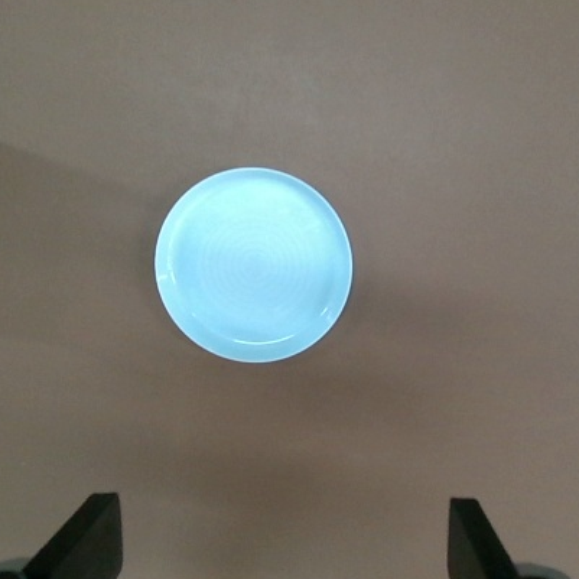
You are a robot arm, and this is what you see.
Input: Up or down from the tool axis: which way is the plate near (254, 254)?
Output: It's up in the gripper's frame.
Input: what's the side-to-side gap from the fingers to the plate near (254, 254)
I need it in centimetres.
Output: That's 5.5 centimetres to the left.
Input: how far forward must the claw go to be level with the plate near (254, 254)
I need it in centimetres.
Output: I'd say 38.7 centimetres.
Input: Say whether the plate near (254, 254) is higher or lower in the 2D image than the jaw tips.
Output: The plate near (254, 254) is higher in the 2D image.
